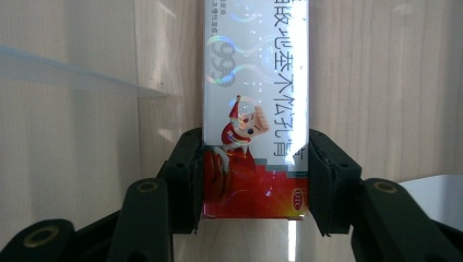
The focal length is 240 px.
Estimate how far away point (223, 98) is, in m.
0.089
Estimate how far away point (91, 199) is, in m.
0.132
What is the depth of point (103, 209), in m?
0.132
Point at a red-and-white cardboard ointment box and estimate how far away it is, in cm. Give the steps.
Position in the image: (256, 30)
Opposite edges: (203, 109), (307, 109)
Size in pixels = 307 − 203 = 104 px
Actual size ≈ 3.9 cm
Depth = focal length × actual size ÷ size in pixels = 240 × 3.9 ÷ 104 = 9.0 cm
